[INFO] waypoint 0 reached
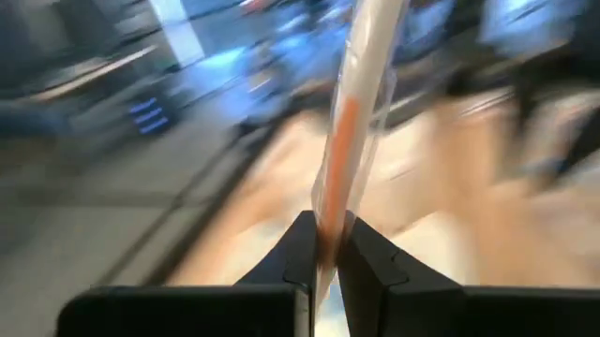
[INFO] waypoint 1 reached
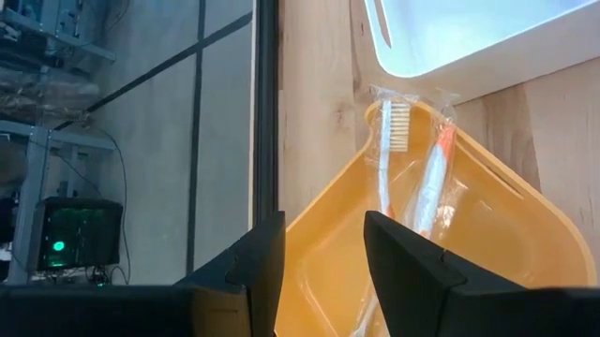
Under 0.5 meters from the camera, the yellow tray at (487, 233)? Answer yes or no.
yes
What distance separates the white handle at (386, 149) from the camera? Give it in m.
around 0.18 meters
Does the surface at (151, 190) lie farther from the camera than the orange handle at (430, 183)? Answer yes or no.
yes
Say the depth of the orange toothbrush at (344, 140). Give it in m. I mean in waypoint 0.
around 0.08 meters
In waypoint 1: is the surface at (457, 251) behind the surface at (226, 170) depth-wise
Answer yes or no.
no
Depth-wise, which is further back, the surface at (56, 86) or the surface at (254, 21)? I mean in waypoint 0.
the surface at (254, 21)
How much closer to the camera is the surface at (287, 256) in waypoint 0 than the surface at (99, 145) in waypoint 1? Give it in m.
2.64 meters
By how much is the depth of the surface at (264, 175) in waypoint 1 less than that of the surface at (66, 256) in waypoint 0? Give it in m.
1.70 meters
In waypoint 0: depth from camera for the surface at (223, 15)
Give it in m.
around 3.94 meters
